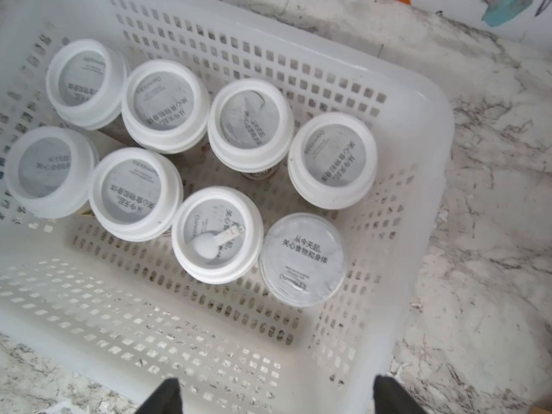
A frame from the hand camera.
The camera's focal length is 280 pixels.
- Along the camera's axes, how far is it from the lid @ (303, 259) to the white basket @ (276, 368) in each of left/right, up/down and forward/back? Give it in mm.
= left by 23, down by 93, forward by 22
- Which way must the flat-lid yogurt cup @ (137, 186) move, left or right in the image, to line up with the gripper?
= right
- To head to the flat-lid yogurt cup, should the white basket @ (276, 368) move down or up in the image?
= up
